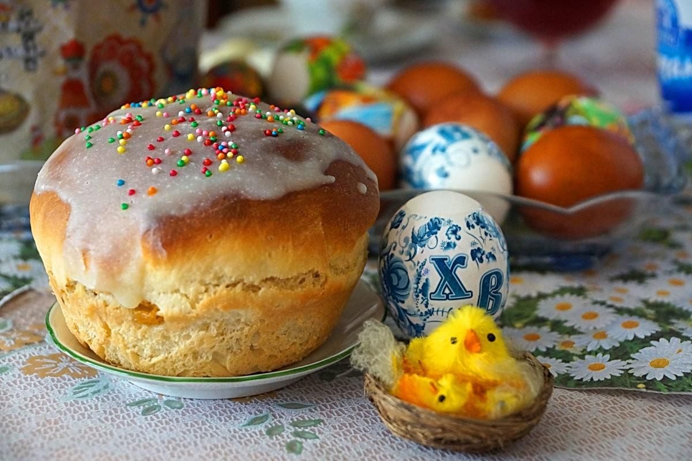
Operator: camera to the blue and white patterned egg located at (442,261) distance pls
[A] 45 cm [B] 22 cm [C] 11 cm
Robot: A
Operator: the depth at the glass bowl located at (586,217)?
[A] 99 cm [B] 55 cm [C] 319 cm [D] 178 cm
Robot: B
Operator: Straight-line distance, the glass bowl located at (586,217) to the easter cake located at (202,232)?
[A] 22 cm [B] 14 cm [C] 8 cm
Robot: A
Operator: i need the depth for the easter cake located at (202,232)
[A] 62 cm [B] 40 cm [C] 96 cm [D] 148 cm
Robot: B
